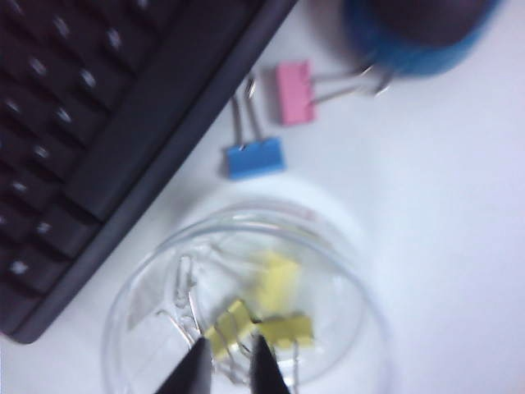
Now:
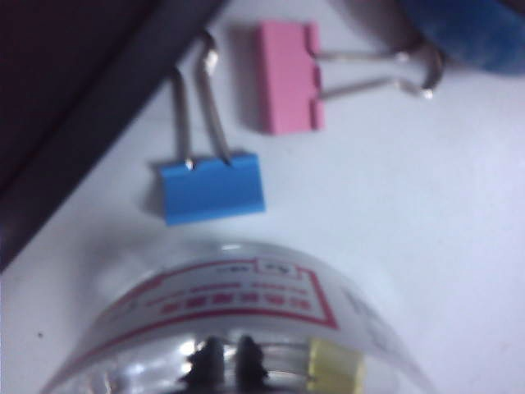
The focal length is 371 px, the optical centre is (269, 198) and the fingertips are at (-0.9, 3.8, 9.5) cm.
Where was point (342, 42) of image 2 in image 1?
[326, 69]
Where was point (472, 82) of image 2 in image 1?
[408, 84]
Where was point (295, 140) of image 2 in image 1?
[300, 129]
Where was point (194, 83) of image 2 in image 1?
[243, 102]
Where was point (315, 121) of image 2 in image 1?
[310, 115]
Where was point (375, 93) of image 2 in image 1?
[347, 96]
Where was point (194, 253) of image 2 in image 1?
[245, 195]
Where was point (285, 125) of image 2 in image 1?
[292, 119]
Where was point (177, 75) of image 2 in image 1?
[235, 99]
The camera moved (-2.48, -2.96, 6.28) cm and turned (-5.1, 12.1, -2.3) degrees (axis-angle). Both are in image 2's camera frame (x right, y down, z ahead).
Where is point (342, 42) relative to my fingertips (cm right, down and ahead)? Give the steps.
Match in image 1: (326, 69)
Lens distortion: small
Without the rotation = (326, 69) rotated by (5.1, -12.1, 2.3) degrees = (254, 33)
Shift in x = 254 - 342 = -88 px
Pixels from centre = 254 - 269 = -15 px
Depth = (focal length × move right - pixels from centre × move ahead) / shift = (371 × (-2.48) - (-15) × 6.28) / (-88) = (-920.08 - (-94.2)) / (-88) = -825.88 / (-88) = 9.4 cm
Right of the camera = (x - centre x) × depth / focal length = (342 - 269) × 9.4 / 371 = 1.8 cm
Down from the camera = (y - centre y) × depth / focal length = (42 - 198) × 9.4 / 371 = -4.0 cm
Offset = (right, down, depth) - fingertips = (1.8, -4.0, 9.4) - (-0.9, 3.8, 9.5) = (2.7, -7.8, -0.1) cm
Between the fingers? no
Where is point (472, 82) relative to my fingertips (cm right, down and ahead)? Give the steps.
Match in image 1: (408, 84)
Lens distortion: small
Without the rotation = (408, 84) rotated by (5.1, -12.1, 2.3) degrees = (332, 58)
Shift in x = 332 - 472 = -140 px
Pixels from centre = 332 - 269 = 63 px
Depth = (focal length × move right - pixels from centre × move ahead) / shift = (371 × (-2.48) - 63 × 6.28) / (-140) = (-920.08 - 395.64) / (-140) = -1315.72 / (-140) = 9.4 cm
Right of the camera = (x - centre x) × depth / focal length = (472 - 269) × 9.4 / 371 = 5.1 cm
Down from the camera = (y - centre y) × depth / focal length = (82 - 198) × 9.4 / 371 = -2.9 cm
Offset = (right, down, depth) - fingertips = (5.1, -2.9, 9.4) - (-0.9, 3.8, 9.5) = (6.0, -6.7, -0.1) cm
Between the fingers? no
